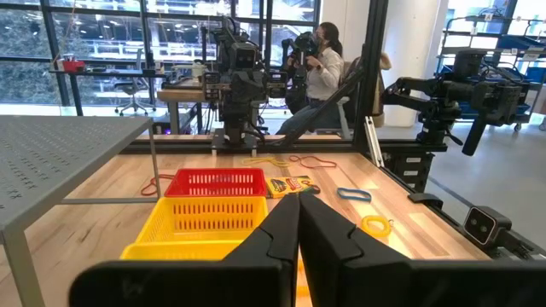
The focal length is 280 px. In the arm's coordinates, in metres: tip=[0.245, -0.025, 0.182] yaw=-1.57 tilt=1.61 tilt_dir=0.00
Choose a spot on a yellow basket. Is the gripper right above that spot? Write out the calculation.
Yellow basket: at (188, 218)
Spot straight below the gripper: below the picture
Offset right in the picture ≈ -0.135 m
Offset up in the picture ≈ 0.262 m
Picture right, in the arm's axes = (cos(yaw), sin(yaw)) = (cos(-1.57), sin(-1.57)) = (0.001, -1.000)
Picture up, in the arm's axes = (-sin(yaw), cos(yaw)) = (1.000, 0.001)
Move = offset right × picture right + offset up × picture up = -0.135 × (0.001, -1.000) + 0.262 × (1.000, 0.001) = (0.262, 0.135) m
Goal = tip + move = (0.245, -0.025) + (0.262, 0.135) = (0.507, 0.110) m
Distance to move = √(0.262² + 0.135²) = 0.295 m
Lined up (within 0.02 m)? 0.295 ≥ 0.02, so no
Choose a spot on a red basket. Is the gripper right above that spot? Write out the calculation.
Red basket: at (196, 182)
Spot straight below the gripper: below the picture
Offset right in the picture ≈ -0.153 m
Offset up in the picture ≈ 0.372 m
Picture right, in the arm's axes = (cos(yaw), sin(yaw)) = (cos(-1.57), sin(-1.57)) = (0.001, -1.000)
Picture up, in the arm's axes = (-sin(yaw), cos(yaw)) = (1.000, 0.001)
Move = offset right × picture right + offset up × picture up = -0.153 × (0.001, -1.000) + 0.372 × (1.000, 0.001) = (0.372, 0.153) m
Goal = tip + move = (0.245, -0.025) + (0.372, 0.153) = (0.617, 0.128) m
Distance to move = √(0.372² + 0.153²) = 0.402 m
Lined up (within 0.02 m)? 0.402 ≥ 0.02, so no
